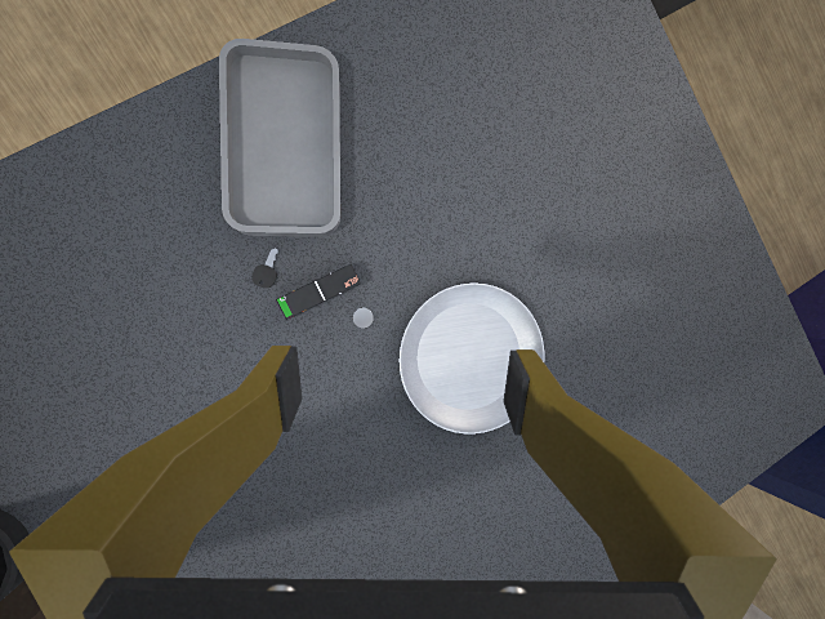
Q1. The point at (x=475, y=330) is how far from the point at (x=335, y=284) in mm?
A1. Around 154mm.

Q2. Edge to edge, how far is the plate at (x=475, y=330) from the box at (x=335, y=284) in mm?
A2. Around 61mm.

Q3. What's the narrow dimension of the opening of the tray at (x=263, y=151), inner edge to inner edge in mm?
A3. Around 94mm.

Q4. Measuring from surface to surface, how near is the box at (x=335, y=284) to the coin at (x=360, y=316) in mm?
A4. Around 21mm.

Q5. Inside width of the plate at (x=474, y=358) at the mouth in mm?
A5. Around 152mm.

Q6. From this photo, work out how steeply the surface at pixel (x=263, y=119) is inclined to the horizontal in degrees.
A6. Around 0 deg.

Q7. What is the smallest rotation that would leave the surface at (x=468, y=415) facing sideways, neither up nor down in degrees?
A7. Around 61 deg.

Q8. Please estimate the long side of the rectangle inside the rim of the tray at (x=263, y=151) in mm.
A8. Around 162mm.

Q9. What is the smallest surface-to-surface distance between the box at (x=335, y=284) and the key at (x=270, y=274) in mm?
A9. Around 14mm.

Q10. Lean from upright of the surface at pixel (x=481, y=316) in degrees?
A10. Around 90 deg.

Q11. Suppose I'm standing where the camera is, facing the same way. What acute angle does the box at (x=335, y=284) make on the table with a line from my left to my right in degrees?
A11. Around 26 deg.

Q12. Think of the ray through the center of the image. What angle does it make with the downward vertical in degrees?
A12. Around 10 deg.

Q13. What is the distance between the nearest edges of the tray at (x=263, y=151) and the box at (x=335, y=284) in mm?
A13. Around 36mm.

